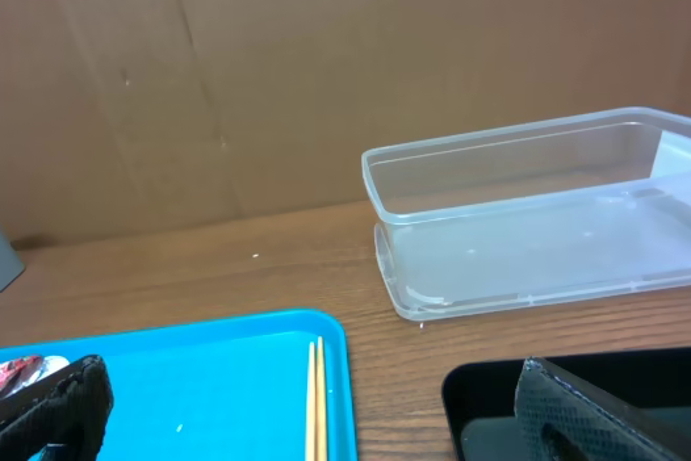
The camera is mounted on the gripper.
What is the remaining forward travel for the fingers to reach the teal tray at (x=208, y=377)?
The teal tray at (x=208, y=377) is 197 millimeters ahead.
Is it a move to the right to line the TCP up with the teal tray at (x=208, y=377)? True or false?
false
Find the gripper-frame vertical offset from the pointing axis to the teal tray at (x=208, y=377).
Move 194 millimeters down.
